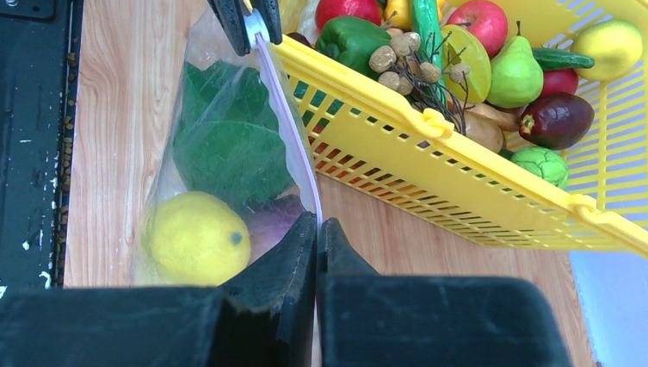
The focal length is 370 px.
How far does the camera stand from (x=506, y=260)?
21.86 inches

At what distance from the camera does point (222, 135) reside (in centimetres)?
22.2

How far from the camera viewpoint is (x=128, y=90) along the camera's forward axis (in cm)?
42.5

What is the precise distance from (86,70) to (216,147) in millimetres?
293

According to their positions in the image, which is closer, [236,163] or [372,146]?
[236,163]

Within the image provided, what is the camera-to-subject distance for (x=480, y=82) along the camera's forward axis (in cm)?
42.2

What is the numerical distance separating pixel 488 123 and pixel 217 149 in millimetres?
340

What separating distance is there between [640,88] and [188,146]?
51.1cm

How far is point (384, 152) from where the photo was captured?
1.120 ft

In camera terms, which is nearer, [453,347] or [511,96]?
[453,347]

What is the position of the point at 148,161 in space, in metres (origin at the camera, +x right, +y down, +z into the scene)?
(-0.194, -0.024, 0.413)

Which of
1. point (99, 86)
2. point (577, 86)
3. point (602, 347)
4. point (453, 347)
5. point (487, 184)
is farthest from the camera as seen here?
point (602, 347)

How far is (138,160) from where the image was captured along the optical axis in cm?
41.0

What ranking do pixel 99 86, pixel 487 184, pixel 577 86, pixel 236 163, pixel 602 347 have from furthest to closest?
pixel 602 347 → pixel 577 86 → pixel 99 86 → pixel 487 184 → pixel 236 163

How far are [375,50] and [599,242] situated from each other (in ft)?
0.966

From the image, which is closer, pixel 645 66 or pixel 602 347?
pixel 645 66

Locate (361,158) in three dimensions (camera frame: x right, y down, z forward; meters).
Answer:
(0.039, -0.025, 0.375)

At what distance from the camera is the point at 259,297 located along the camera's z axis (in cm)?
7.4

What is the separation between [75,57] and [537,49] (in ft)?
1.827

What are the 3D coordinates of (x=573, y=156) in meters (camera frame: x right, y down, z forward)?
(0.328, -0.036, 0.472)

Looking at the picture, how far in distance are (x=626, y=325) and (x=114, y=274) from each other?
0.708m

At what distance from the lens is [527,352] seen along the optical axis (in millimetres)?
30

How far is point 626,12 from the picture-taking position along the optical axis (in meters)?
0.433
